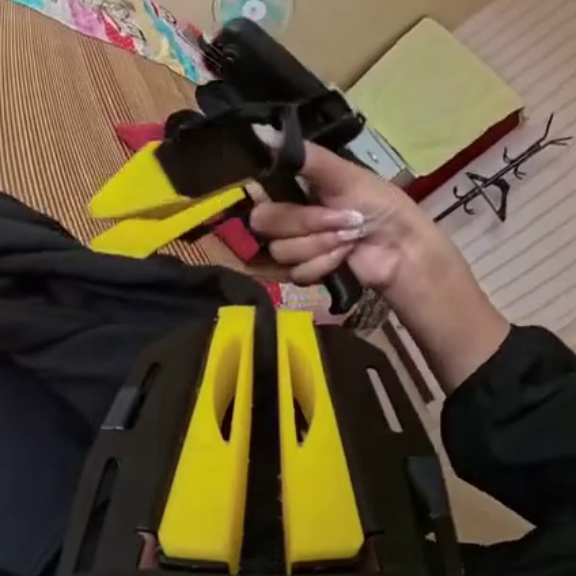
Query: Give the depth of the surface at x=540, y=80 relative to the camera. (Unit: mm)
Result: Approx. 2405 mm
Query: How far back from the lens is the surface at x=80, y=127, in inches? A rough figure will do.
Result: Approx. 27 in
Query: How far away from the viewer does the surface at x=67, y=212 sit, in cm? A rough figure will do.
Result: Approx. 53 cm
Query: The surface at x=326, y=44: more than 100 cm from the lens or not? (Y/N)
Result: Y
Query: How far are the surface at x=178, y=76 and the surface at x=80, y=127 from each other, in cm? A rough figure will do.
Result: Approx. 74 cm
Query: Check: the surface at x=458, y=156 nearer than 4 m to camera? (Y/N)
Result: Y
